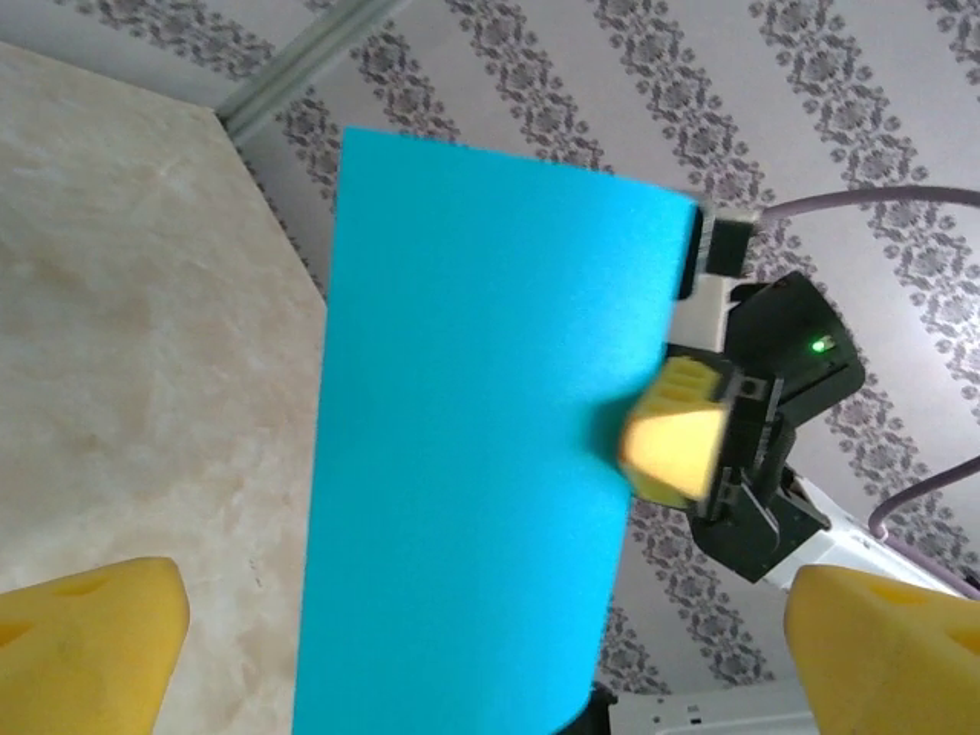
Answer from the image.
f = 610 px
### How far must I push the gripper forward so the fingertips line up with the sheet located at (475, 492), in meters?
0.075 m

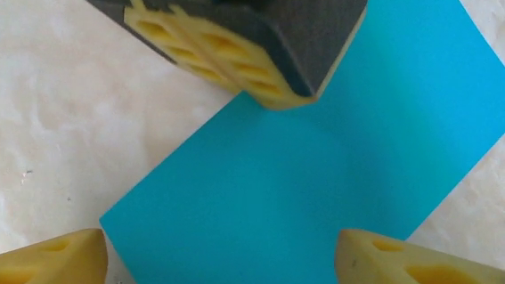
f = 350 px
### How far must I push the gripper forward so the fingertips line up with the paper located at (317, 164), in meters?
0.053 m

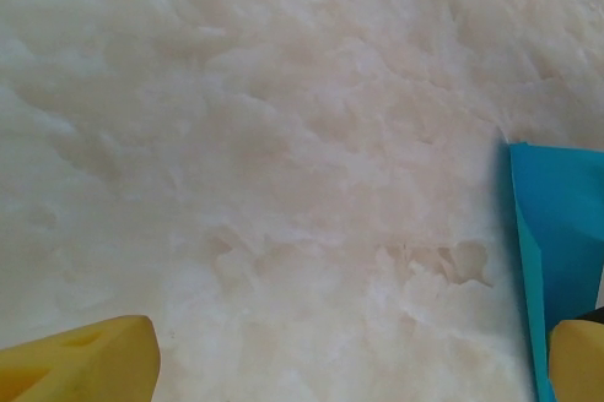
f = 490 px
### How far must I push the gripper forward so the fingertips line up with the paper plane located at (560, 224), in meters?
0.186 m

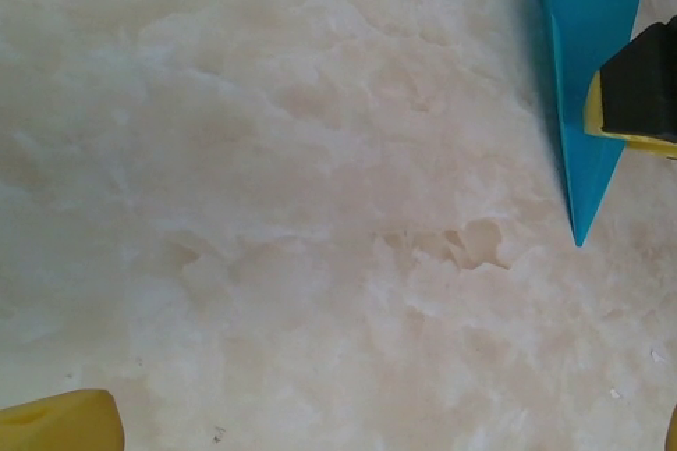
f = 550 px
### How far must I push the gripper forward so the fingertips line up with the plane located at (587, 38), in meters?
0.297 m

